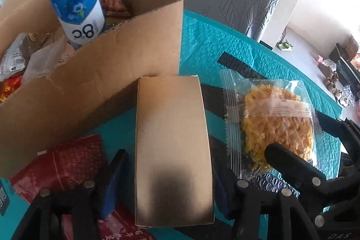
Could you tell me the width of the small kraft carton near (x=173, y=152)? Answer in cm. The small kraft carton near (x=173, y=152): about 4.6 centimeters.
